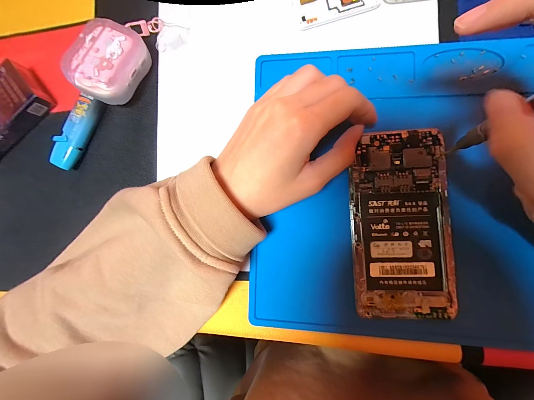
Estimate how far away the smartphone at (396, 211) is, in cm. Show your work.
Opposite edges: (396, 130), (406, 319)
Real size across the line of sight: about 14.3 cm
Apparent size = sqrt((406 - 396)^2 + (319 - 130)^2) = 189 px
Focal length: about 240 px
Distance = focal length * real size / apparent size = 240 * 14.3 / 189 = 18.2 cm
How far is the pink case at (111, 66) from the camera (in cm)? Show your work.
Opposite edges: (128, 27), (85, 95)
Real size across the line of sight: about 7.0 cm
Apparent size = sqrt((128 - 85)^2 + (95 - 27)^2) = 80 px
Distance = focal length * real size / apparent size = 240 * 7.0 / 80 = 21.0 cm
